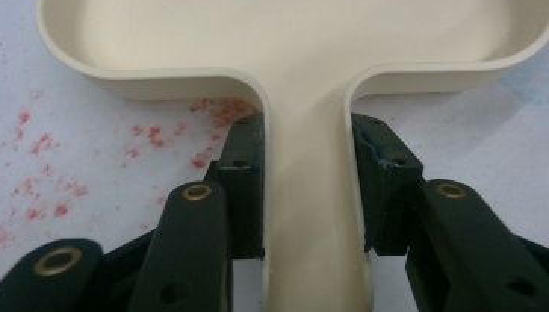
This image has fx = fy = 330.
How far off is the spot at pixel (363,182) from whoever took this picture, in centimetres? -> About 8.7 cm
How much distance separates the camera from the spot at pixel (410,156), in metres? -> About 0.077 m
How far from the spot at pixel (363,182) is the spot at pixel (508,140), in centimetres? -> About 7.2 cm
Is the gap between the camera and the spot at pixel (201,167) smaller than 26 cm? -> Yes
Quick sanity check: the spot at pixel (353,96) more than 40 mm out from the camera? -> Yes
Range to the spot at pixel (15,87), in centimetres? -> About 13.3 cm
